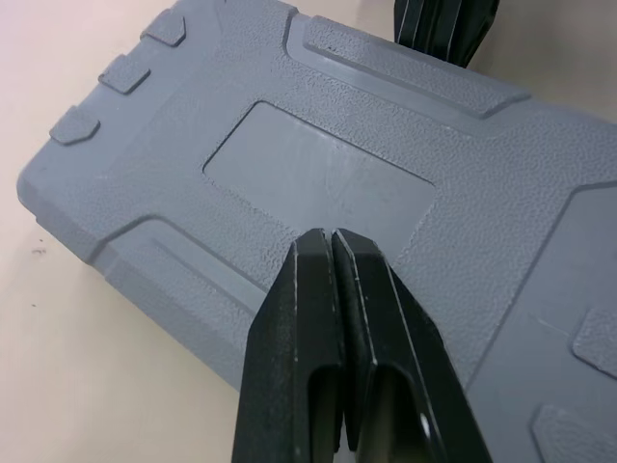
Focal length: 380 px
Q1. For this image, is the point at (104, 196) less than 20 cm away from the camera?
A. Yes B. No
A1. A

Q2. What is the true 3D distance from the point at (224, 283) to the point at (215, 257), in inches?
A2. 0.3 in

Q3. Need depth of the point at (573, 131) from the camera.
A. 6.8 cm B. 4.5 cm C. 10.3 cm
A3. C

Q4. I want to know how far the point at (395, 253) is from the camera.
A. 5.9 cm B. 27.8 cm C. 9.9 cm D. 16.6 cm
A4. C

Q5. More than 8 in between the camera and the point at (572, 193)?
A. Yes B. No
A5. B

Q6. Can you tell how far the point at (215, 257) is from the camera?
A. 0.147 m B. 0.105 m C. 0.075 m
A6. B

